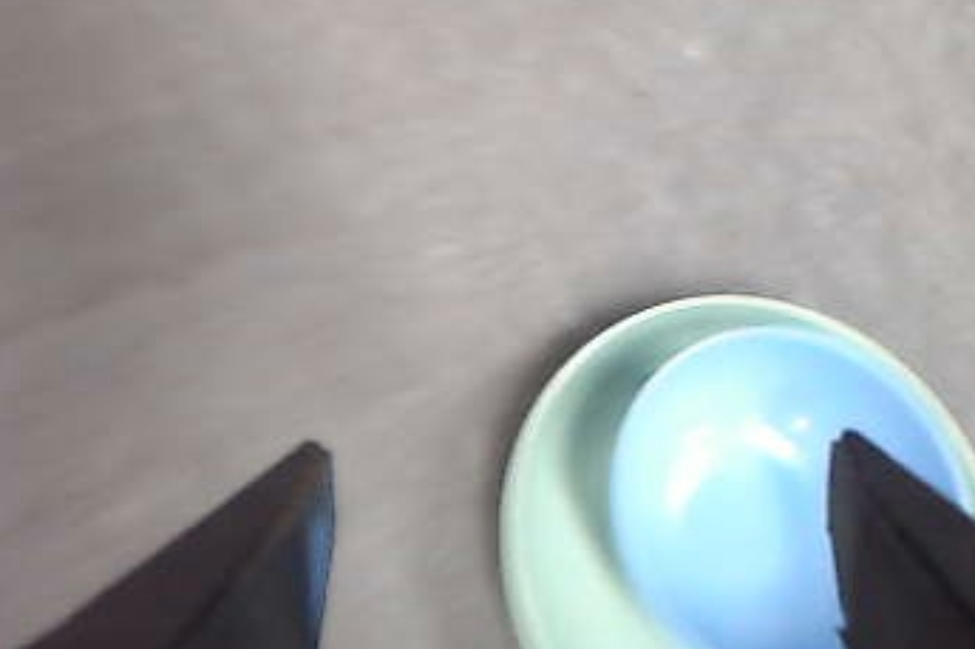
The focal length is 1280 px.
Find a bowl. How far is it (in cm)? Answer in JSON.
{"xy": [718, 483], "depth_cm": 51.8}
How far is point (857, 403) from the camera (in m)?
0.505
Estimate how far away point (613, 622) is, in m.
0.481
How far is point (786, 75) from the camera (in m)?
0.634
